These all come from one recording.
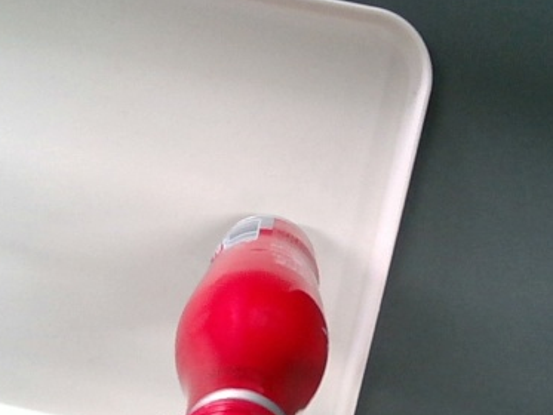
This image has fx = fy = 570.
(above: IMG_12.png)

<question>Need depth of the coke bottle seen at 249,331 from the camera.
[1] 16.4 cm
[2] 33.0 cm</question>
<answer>1</answer>
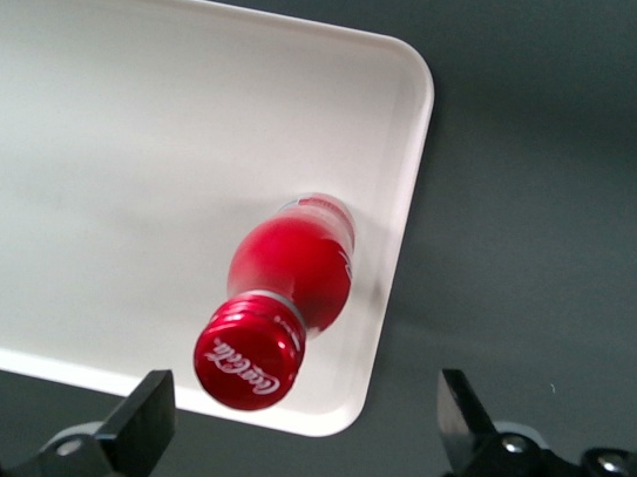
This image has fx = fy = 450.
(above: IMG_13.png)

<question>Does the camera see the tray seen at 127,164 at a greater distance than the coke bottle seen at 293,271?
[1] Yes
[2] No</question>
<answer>1</answer>
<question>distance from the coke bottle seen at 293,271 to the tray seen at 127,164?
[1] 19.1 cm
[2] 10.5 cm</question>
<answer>1</answer>
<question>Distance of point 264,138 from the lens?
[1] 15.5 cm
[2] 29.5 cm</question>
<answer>2</answer>
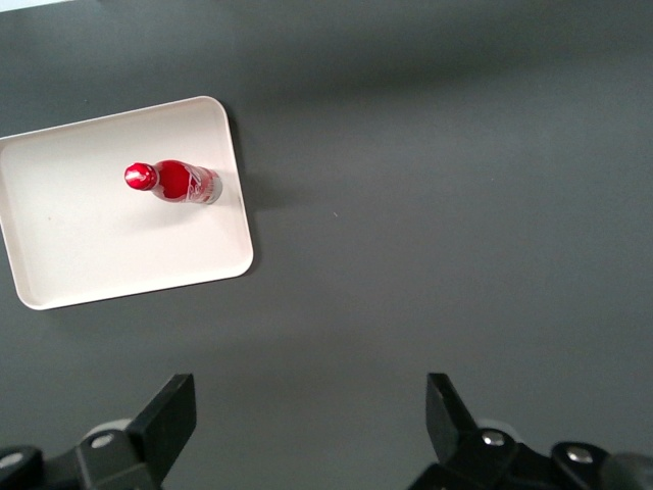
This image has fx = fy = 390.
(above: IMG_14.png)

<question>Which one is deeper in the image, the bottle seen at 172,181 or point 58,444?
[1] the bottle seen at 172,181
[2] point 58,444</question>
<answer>2</answer>
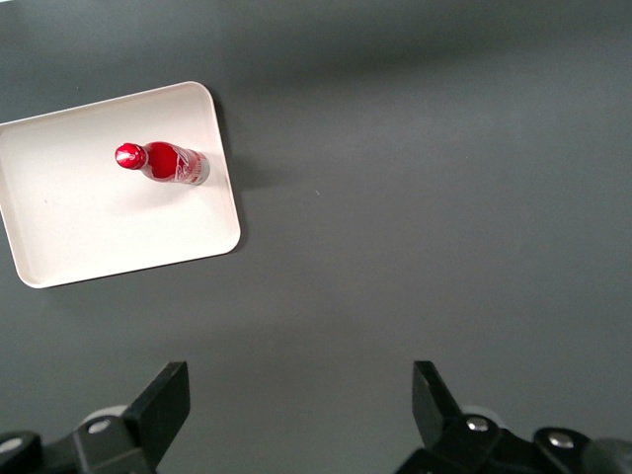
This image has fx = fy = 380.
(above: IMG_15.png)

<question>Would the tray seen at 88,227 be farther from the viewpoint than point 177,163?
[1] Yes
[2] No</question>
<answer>1</answer>
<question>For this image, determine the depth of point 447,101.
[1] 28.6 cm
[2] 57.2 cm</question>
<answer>2</answer>
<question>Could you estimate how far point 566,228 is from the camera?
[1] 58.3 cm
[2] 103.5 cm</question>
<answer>1</answer>
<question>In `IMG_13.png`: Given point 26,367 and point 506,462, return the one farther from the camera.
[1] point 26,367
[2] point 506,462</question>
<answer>1</answer>
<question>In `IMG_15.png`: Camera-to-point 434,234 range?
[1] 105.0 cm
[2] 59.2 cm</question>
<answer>2</answer>
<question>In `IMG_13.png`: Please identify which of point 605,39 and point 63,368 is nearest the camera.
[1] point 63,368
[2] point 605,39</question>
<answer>2</answer>
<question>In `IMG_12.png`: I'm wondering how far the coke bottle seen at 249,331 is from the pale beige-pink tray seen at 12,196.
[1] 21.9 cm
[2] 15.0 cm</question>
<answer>1</answer>
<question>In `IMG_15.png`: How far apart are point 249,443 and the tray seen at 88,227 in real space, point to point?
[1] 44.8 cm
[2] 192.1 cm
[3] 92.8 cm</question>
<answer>1</answer>
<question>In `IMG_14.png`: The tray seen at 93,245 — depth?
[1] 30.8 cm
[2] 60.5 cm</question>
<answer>2</answer>
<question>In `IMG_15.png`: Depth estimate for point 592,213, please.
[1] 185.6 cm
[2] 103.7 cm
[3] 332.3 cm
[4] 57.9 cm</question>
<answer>4</answer>
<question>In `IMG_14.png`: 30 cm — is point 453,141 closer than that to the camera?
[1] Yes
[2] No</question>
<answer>2</answer>
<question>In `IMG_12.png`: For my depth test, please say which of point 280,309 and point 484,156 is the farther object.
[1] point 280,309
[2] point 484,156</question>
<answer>2</answer>
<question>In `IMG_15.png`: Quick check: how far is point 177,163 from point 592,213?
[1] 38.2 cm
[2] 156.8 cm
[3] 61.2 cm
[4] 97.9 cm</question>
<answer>3</answer>
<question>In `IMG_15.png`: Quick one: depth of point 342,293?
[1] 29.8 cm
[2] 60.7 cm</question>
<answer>2</answer>
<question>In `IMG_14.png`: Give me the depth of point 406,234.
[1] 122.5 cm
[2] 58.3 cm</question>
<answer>2</answer>
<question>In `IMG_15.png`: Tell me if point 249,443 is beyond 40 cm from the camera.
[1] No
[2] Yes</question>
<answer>2</answer>
